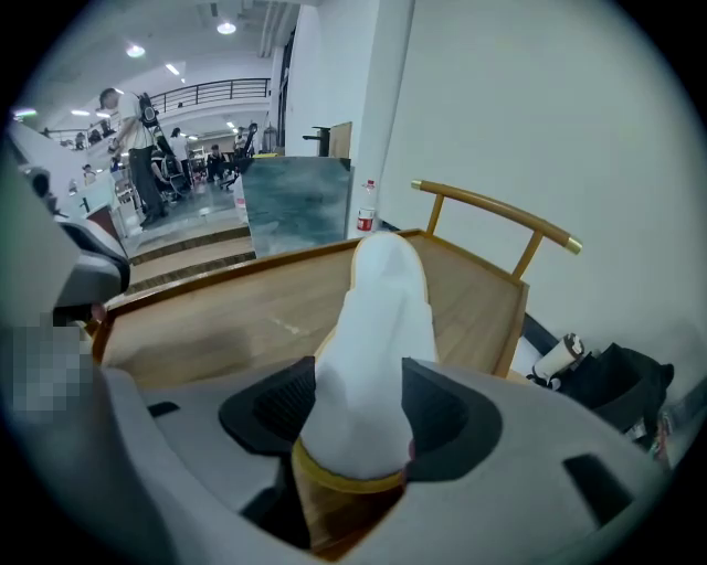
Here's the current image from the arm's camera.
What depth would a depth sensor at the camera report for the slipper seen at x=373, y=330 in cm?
roughly 12.8 cm
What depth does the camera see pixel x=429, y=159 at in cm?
roughly 58.5 cm
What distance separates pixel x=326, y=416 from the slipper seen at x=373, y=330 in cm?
roughly 7.2 cm
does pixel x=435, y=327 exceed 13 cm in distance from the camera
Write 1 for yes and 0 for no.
1
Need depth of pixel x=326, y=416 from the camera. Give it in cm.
roughly 9.2 cm
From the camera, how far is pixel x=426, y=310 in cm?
roughly 14.2 cm
